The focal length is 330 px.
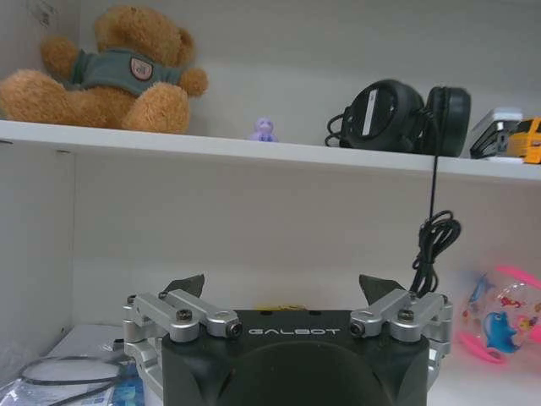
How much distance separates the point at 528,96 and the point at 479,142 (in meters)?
0.267

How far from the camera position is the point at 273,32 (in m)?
0.580

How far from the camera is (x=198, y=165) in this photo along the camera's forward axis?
1.918 ft

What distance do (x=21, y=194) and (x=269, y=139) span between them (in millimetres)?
329

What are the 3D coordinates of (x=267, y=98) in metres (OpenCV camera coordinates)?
(0.003, -0.192, 0.591)

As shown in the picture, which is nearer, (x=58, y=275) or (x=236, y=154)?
(x=236, y=154)

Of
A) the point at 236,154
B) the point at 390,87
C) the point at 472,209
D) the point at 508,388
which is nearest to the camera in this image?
the point at 236,154

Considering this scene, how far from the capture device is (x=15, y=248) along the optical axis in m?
0.419

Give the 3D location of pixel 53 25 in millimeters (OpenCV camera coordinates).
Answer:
(-308, -262, 475)

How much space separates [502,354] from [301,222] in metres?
0.447

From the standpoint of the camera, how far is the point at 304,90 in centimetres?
59.6

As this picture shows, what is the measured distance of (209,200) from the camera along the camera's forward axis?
593mm

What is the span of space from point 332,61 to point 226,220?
1.136 feet

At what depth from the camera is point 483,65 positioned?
62.3cm

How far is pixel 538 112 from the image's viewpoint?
643 mm

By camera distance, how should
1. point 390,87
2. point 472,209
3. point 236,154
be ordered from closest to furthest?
point 236,154 < point 390,87 < point 472,209

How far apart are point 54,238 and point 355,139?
47.4 cm

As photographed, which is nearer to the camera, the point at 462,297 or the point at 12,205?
the point at 12,205

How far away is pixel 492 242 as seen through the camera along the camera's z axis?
65.5 centimetres

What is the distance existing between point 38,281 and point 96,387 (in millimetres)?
183

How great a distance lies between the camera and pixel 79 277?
1.914 feet

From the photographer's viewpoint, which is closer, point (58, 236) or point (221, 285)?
point (58, 236)

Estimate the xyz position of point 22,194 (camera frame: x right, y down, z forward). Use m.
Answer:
(-0.317, -0.014, 0.427)
